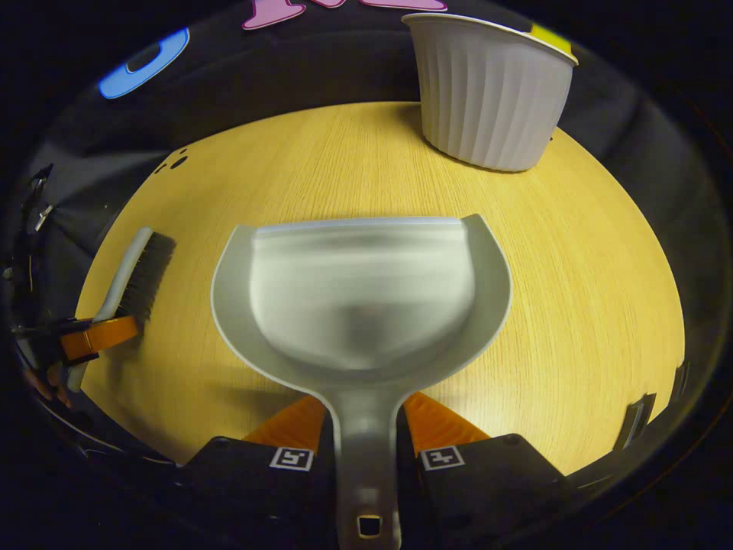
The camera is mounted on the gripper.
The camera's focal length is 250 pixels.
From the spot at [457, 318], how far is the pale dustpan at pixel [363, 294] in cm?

7.2 cm.

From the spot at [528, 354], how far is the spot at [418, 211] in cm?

16.4 cm.

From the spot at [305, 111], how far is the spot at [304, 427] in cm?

54.8 cm.

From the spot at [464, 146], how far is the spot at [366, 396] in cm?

27.9 cm.

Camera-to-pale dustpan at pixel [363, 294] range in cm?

17.8 cm.

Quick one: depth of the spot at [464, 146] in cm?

22.0 cm.

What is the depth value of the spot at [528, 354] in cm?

13.9 cm.

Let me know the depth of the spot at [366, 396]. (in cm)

11.6 cm.

